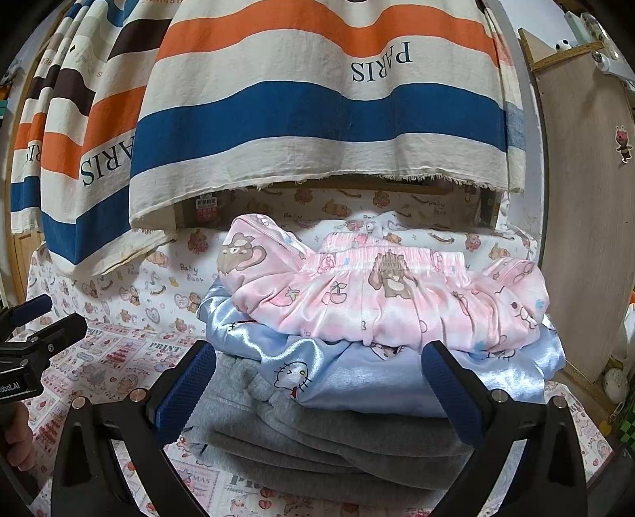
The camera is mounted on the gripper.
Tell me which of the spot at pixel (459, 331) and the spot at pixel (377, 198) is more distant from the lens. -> the spot at pixel (377, 198)
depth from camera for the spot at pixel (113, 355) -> 23.7 centimeters
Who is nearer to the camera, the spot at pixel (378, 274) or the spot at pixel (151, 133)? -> the spot at pixel (378, 274)
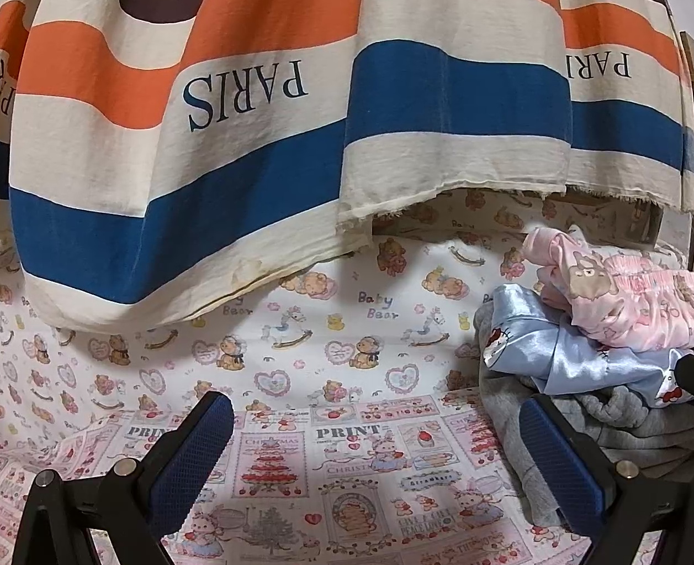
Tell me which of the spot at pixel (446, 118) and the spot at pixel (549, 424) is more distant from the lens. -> the spot at pixel (446, 118)
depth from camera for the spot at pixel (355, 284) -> 29.2 centimeters
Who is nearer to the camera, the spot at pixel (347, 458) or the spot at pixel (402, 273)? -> the spot at pixel (347, 458)
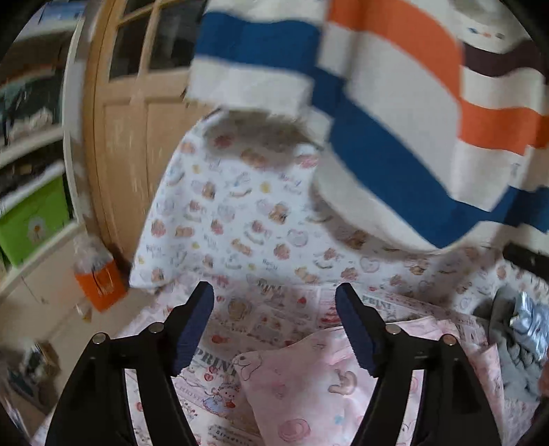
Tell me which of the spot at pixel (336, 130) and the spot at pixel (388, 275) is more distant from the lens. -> the spot at pixel (388, 275)
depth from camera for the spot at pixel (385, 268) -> 30.9 centimeters
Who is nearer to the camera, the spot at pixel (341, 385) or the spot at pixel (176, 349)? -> the spot at pixel (176, 349)
